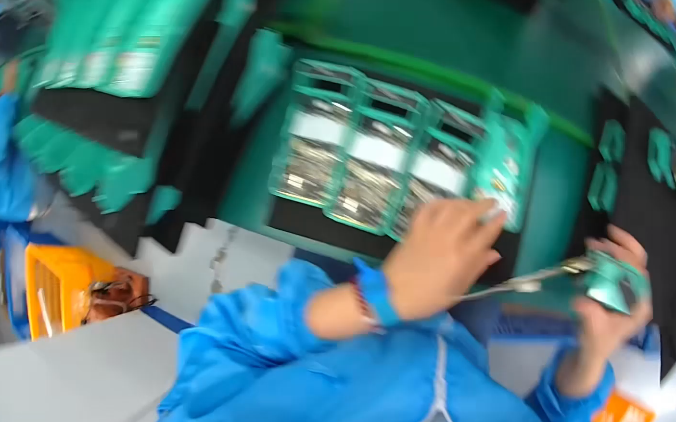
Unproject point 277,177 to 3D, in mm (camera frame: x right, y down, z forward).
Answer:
(-75, -41, 361)

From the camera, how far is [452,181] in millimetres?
353

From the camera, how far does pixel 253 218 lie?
1.330ft

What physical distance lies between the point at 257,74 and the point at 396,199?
0.227 meters

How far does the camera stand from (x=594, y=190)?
1.073 feet

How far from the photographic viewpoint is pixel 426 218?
0.302 m

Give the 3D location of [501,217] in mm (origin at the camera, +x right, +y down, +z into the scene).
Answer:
(180, 8, 291)

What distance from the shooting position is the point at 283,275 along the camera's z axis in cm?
34.4

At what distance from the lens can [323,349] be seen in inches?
11.51

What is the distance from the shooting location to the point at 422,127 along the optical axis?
0.329 meters

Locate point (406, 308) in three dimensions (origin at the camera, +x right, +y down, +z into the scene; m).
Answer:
(0.066, 0.096, 0.275)

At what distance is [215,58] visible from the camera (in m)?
0.245

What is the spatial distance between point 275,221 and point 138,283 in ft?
3.608

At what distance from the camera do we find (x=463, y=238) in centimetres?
27.2
